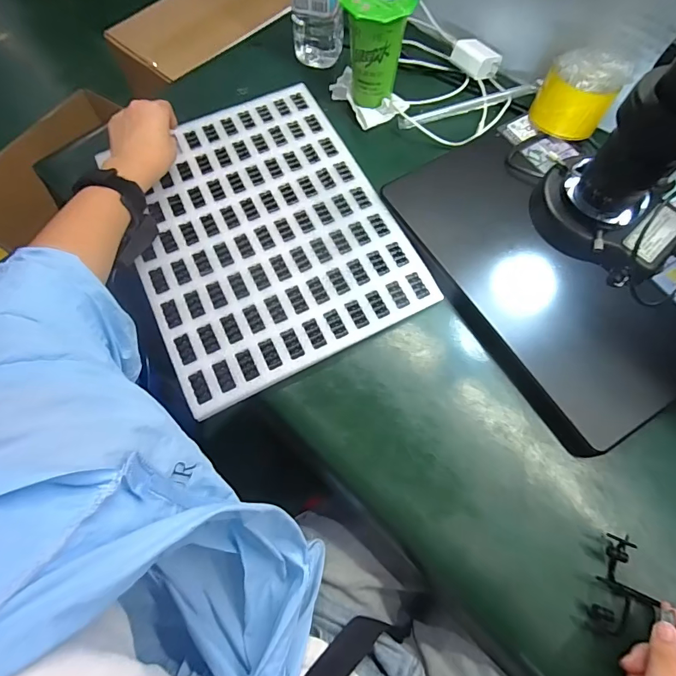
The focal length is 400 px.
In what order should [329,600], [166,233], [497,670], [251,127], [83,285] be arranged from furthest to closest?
[251,127] → [166,233] → [329,600] → [497,670] → [83,285]

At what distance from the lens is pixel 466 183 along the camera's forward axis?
19.57 inches

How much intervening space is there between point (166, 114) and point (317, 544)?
51.8 cm

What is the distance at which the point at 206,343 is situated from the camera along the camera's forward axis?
43.1 cm

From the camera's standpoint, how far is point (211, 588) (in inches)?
14.20

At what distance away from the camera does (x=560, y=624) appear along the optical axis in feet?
1.160

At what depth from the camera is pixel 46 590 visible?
149 millimetres

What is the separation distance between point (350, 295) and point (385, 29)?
0.313 metres

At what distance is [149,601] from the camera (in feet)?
1.258

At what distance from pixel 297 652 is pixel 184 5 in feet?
3.582

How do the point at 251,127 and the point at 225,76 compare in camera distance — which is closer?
the point at 251,127

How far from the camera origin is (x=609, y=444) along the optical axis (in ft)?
1.254

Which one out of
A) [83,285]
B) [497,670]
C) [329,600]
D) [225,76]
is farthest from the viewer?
[225,76]

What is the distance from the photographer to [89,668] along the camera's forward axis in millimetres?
152

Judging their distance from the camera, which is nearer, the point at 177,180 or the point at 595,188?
the point at 595,188

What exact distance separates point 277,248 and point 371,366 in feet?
0.584

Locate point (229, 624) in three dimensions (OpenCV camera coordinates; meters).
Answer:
(-0.095, 0.251, 0.351)

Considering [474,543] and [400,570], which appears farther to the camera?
[400,570]

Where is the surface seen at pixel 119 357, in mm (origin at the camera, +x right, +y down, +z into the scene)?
(-183, 17, 336)

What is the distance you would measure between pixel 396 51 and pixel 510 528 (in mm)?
554

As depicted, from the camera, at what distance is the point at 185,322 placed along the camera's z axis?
1.444 feet

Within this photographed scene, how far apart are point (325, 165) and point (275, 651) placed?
1.699ft

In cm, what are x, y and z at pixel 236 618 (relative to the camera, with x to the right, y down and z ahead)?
(-8.9, 24.7, 35.3)
